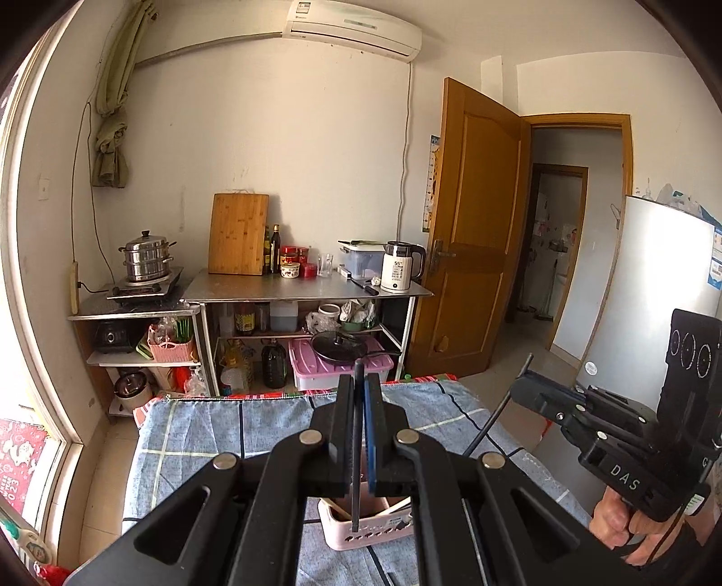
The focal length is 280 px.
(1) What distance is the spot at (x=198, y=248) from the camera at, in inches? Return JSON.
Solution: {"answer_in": 53.1}
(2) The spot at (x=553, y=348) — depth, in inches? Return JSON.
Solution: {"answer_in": 97.1}
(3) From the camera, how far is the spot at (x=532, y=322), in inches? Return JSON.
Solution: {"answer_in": 128.4}
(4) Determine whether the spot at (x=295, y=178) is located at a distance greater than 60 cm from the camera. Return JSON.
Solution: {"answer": true}
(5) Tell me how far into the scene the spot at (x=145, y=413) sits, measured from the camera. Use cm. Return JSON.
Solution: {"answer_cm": 48.9}
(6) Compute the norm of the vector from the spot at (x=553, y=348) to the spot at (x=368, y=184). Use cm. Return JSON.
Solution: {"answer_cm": 255.9}
